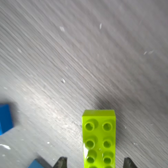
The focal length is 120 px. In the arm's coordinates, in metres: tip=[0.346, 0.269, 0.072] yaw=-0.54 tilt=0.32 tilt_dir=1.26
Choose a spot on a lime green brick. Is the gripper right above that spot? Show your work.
Lime green brick: pixel (98, 145)
Going straight down, the gripper lands at: (102, 151)
Error right in the image ≈ -0.003 m
Error up in the image ≈ 0.007 m
Image right, in the arm's axes = (cos(yaw), sin(yaw)) = (cos(-0.54), sin(-0.54)) = (0.858, -0.514)
Image up, in the arm's axes = (-sin(yaw), cos(yaw)) = (0.514, 0.858)
Move = error right × image right + error up × image up = -0.003 × (0.858, -0.514) + 0.007 × (0.514, 0.858) = (0.001, 0.008) m
Target = tip + move = (0.346, 0.269) + (0.001, 0.008) = (0.347, 0.277) m
Distance to move = √(0.001² + 0.008²) = 0.008 m
Lined up (within 0.02 m)? 0.008 < 0.02, so yes
